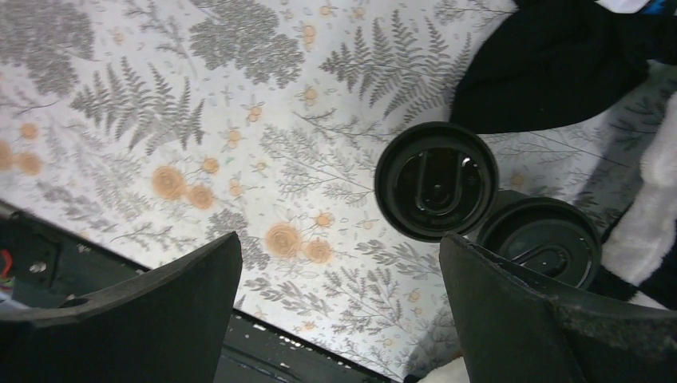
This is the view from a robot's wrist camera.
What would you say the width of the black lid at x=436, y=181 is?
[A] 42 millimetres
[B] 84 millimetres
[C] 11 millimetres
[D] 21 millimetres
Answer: B
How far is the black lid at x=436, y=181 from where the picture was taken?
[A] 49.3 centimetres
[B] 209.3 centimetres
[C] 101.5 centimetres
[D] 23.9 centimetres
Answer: D
